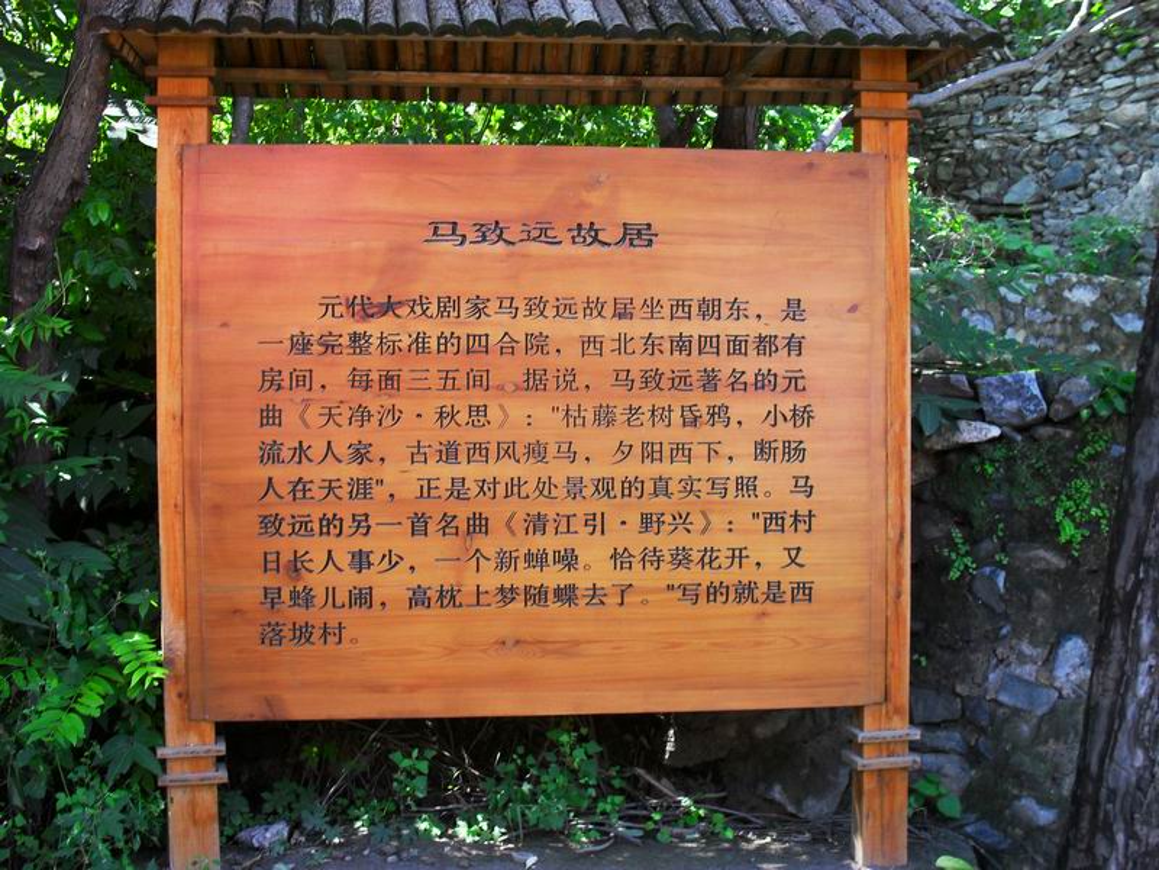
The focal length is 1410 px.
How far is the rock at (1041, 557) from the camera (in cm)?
440.6
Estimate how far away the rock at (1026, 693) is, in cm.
425.2
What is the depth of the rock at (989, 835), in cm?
470.0
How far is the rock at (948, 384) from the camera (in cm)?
520.0
